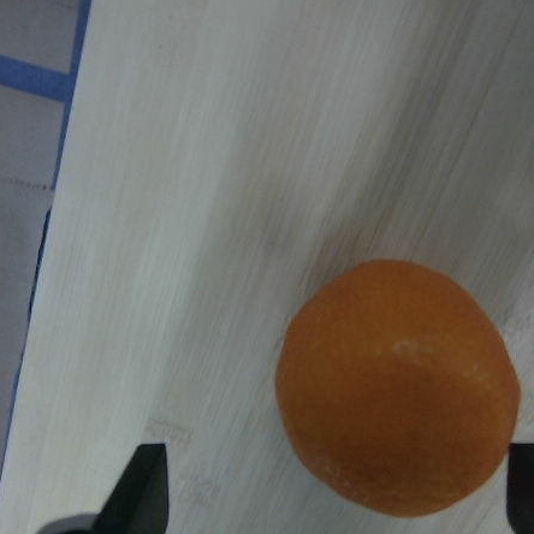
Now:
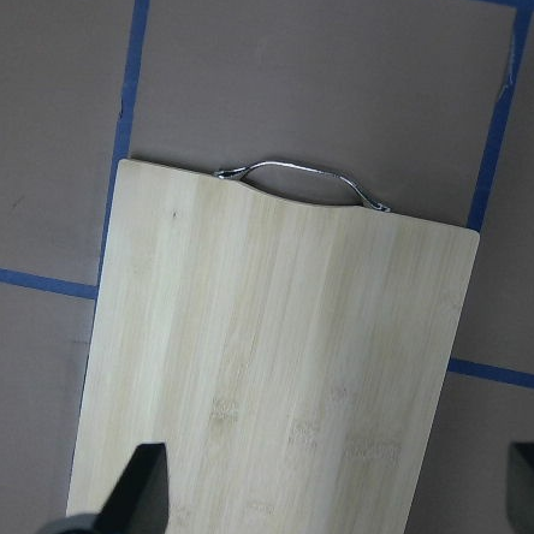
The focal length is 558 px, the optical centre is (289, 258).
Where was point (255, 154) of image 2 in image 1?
out of view
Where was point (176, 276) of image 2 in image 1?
[245, 65]
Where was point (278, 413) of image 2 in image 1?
hidden
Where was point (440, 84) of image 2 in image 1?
out of view
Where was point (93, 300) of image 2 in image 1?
[61, 101]
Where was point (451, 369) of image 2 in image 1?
out of view
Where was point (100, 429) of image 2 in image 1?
[69, 349]
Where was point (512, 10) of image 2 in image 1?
out of view
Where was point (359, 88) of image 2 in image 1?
out of view
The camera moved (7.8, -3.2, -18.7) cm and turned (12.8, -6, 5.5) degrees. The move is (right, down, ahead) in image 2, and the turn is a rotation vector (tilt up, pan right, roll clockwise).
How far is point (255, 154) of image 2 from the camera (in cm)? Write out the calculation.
In image 1: out of view, so can't triangulate
Estimated depth ≈ 37.3 cm
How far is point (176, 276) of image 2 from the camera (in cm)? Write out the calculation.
In image 1: (245, 65)
Lens distortion: small
With the camera's turn undone = (245, 65) rotated by (-12.8, 6, -5.5) degrees = (293, 199)
Disparity in x = 293 - 176 = 117 px
Pixels from centre = 293 - 289 = 4 px
Depth = (focal length × move right - pixels from centre × move ahead) / disparity = (558 × 7.8 - 4 × (-18.7)) / 117 = (4352.4 - (-74.8)) / 117 = 4427.2 / 117 = 37.8 cm
